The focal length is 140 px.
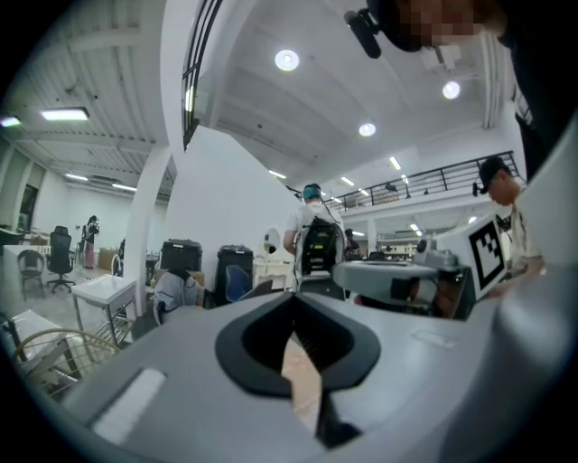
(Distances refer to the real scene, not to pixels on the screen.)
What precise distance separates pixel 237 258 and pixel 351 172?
26.114 ft

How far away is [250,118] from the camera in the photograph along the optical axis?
460.2 centimetres

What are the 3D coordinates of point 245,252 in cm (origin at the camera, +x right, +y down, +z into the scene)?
(-71.0, 40.3, 207.3)

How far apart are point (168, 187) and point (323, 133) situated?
6294 millimetres

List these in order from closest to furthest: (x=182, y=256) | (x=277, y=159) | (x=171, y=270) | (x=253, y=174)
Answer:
(x=171, y=270) < (x=182, y=256) < (x=253, y=174) < (x=277, y=159)

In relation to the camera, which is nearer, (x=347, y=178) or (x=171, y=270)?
(x=171, y=270)

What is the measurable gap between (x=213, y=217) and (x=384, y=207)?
5094 millimetres

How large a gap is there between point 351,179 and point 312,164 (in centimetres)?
286.2

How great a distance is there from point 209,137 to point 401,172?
9.31 metres

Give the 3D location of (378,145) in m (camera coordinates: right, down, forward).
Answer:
(4.015, -3.721, 4.948)

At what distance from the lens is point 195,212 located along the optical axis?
91.11 inches

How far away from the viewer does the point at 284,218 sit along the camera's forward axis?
3.59 m

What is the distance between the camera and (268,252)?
3.21 m

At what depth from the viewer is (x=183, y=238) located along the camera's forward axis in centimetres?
214.7

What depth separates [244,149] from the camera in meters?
3.00

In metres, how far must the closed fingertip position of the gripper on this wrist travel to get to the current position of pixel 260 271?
2.65

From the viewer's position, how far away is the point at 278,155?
6.87 metres

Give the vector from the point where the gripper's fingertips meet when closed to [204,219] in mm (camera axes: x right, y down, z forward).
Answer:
(-1686, -211, 2301)

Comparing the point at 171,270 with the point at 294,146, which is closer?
the point at 171,270

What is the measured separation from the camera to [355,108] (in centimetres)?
374.8

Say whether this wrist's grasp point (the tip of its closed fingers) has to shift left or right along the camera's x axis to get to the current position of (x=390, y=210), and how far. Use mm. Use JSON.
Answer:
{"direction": "right", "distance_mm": 3411}

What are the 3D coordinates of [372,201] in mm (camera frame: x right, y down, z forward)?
(3352, -1063, 4980)

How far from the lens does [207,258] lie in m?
2.38

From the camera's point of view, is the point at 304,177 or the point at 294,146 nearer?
the point at 294,146

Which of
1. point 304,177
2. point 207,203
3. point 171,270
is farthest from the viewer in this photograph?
point 304,177

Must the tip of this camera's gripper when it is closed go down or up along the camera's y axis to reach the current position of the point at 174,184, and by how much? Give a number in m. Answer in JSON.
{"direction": "up", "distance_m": 0.872}

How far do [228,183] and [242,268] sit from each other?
1846 mm
